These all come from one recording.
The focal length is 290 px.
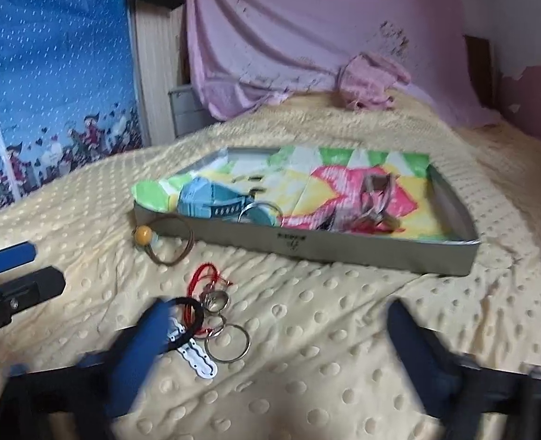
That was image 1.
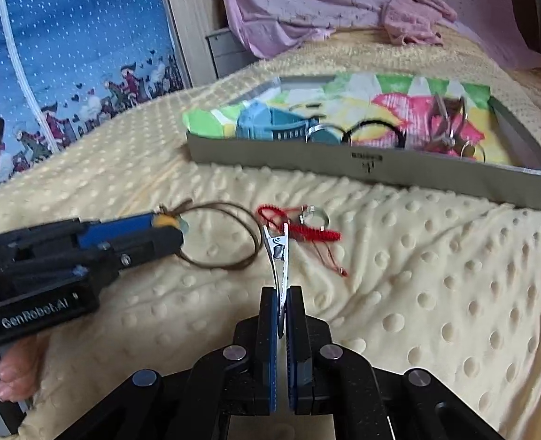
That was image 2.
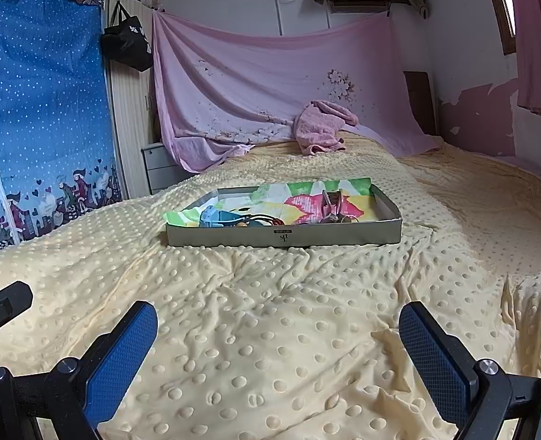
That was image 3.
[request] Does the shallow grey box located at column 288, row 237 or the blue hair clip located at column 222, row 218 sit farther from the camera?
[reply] the blue hair clip
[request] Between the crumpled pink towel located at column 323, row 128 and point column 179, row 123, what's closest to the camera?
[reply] the crumpled pink towel located at column 323, row 128
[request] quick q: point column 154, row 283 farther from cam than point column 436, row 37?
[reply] no
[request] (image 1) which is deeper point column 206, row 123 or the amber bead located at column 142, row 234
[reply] point column 206, row 123
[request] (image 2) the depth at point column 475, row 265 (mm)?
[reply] 136 mm
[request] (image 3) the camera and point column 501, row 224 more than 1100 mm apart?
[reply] no
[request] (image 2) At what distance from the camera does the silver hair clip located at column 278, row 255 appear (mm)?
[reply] 133 mm
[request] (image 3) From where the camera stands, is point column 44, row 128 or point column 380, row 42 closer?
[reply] point column 44, row 128
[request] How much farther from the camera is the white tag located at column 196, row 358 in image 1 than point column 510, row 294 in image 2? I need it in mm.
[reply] 50 mm
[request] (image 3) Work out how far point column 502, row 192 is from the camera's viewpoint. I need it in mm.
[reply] 655 mm
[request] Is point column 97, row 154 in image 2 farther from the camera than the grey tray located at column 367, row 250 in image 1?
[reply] yes
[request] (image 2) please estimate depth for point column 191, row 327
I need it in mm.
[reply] 148 mm
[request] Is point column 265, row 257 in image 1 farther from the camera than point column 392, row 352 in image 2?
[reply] yes
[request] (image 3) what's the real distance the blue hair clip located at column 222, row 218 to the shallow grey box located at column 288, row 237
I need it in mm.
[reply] 138 mm
